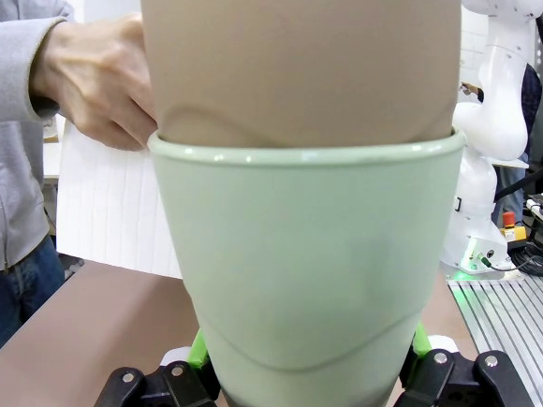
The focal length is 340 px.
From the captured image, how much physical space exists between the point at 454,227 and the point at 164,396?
0.824m

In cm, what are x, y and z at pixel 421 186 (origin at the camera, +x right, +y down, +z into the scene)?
(2.9, -0.3, 6.2)

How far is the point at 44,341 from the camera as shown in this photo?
346 millimetres

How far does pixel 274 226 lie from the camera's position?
2.48 inches

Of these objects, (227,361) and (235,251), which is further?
(227,361)

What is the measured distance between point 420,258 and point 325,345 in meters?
0.030

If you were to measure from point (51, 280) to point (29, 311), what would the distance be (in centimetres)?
9.2

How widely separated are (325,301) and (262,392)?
39 mm

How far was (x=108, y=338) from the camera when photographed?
0.371 metres

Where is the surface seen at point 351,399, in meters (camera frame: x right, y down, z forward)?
(0.023, 0.057, 0.086)

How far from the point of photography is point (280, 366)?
0.260 feet

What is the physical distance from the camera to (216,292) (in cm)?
7.6

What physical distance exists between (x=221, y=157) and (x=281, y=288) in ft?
0.096

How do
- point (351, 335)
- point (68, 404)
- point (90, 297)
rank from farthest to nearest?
point (90, 297) → point (68, 404) → point (351, 335)

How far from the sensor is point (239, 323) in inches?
3.03

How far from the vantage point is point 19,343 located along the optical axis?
1.095 ft

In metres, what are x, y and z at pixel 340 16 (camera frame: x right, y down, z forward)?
(0.012, -0.032, 0.051)

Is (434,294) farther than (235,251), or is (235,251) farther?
(434,294)

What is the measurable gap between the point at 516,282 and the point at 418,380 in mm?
857

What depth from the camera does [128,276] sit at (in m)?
0.502

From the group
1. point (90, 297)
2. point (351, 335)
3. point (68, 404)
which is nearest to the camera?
point (351, 335)

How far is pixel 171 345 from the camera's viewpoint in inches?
14.57

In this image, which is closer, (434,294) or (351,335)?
(351,335)
